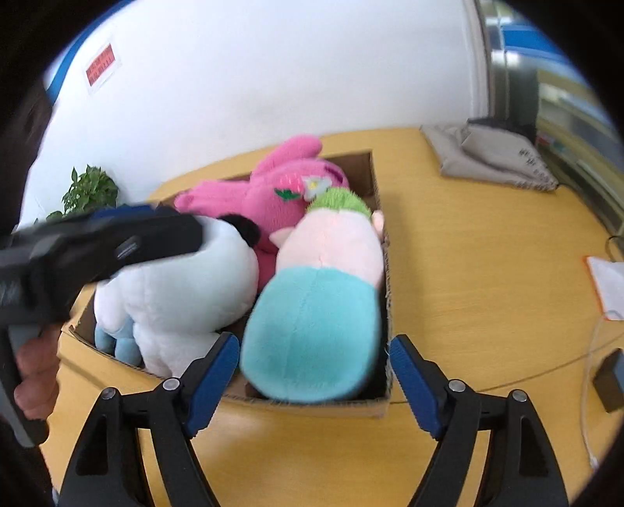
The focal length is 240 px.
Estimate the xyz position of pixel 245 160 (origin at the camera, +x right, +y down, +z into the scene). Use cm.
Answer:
(-22.6, -36.3, 71.9)

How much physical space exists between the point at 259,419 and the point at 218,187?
300 mm

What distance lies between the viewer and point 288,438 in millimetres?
179

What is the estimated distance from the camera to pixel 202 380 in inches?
2.93

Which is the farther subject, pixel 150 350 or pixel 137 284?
pixel 150 350

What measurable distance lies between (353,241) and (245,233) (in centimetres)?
12.1

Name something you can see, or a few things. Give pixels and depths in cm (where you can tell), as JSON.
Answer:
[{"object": "yellow table", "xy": [467, 273], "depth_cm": 25.1}, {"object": "green plant", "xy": [89, 193]}]

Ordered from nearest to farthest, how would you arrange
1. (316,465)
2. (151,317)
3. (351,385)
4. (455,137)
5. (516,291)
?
(351,385) < (316,465) < (151,317) < (516,291) < (455,137)

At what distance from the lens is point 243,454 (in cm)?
17.2

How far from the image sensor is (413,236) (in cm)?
31.4

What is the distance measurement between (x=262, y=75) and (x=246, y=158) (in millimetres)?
304

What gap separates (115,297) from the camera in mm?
232

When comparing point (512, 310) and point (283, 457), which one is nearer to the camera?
point (283, 457)

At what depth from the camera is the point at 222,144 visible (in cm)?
77.3

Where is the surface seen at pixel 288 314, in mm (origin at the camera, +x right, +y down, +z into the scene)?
(-15, 26, 142)

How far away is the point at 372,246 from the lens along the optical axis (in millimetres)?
179

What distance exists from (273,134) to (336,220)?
72.5 cm

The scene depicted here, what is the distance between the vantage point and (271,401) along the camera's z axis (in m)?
0.134
